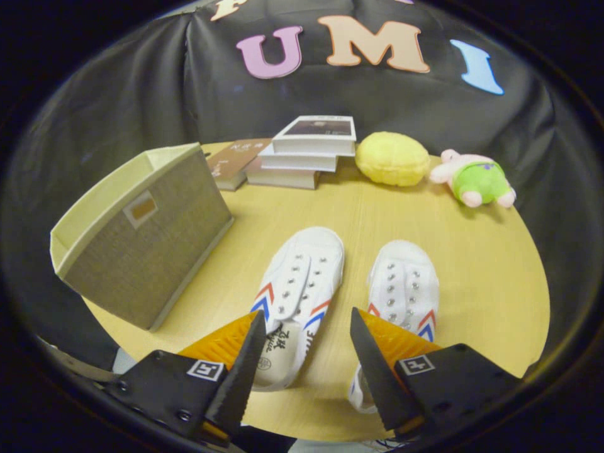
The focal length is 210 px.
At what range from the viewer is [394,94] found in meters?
0.518

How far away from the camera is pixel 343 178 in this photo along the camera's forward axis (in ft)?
1.461

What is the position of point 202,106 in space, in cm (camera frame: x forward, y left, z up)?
(75.4, 48.9, 67.9)

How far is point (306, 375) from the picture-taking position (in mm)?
174

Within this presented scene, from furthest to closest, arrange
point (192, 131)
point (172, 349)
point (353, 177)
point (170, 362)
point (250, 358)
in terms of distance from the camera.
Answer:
point (192, 131)
point (353, 177)
point (172, 349)
point (250, 358)
point (170, 362)

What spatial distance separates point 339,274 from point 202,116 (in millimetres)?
1052

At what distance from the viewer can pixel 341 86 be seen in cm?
57.6

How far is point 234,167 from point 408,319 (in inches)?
19.34

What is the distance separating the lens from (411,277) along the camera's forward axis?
19.9 centimetres

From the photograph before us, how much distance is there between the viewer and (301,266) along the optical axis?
9.20 inches

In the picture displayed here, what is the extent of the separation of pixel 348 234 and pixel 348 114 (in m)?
0.606

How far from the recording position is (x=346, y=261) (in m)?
0.282

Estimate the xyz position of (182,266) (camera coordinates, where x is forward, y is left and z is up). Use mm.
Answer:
(277, 185, -69)

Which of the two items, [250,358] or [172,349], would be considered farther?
[172,349]

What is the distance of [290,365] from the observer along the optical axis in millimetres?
155

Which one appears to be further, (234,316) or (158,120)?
(158,120)

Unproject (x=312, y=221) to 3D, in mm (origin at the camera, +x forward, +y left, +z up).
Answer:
(352, -18, 9)

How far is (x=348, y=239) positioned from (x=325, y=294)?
130mm

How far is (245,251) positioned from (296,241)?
0.100 meters

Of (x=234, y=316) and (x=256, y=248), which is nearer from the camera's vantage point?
(x=234, y=316)

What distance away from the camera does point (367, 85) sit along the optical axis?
0.534 meters

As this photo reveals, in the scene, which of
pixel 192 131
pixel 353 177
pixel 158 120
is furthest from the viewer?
pixel 192 131

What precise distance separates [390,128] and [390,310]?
2.342ft
